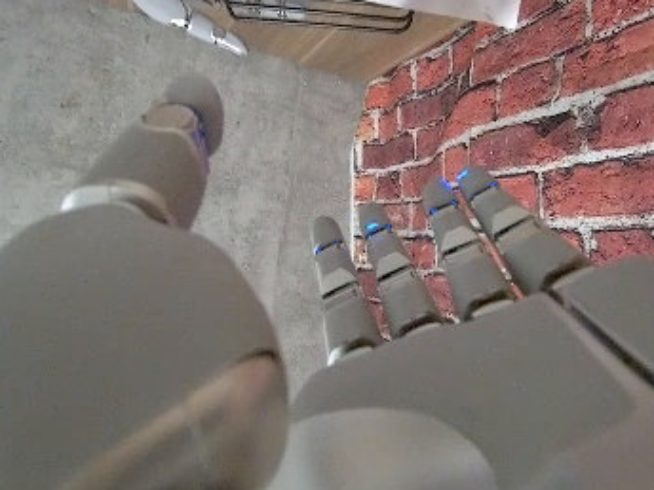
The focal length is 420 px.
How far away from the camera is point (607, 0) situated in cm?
44.8

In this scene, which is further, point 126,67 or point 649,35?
point 126,67

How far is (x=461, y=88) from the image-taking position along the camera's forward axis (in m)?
0.666

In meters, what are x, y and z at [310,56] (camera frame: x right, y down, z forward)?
(-0.031, -0.381, 0.916)

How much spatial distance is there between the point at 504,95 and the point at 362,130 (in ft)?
1.402

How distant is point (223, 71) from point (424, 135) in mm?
470

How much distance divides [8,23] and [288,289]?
0.733m

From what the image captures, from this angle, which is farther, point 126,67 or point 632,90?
point 126,67

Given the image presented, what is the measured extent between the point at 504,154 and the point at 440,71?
22.5 centimetres

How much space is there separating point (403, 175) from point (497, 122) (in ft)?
0.776

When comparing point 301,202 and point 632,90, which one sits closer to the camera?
point 632,90

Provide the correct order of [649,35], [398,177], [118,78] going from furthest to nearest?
[118,78]
[398,177]
[649,35]

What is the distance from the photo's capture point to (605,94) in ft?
1.462

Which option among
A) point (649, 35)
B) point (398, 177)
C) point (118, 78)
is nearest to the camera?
point (649, 35)

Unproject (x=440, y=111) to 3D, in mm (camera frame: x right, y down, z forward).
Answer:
(200, -216, 713)

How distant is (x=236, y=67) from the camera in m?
0.939

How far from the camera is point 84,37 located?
912mm

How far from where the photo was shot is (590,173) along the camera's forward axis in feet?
1.505

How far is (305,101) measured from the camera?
0.986 meters

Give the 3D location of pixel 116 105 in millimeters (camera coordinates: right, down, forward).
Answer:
(-438, -274, 931)

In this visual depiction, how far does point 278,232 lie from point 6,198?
1.710ft

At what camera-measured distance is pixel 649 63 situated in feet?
1.323

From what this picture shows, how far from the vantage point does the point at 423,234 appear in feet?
2.413
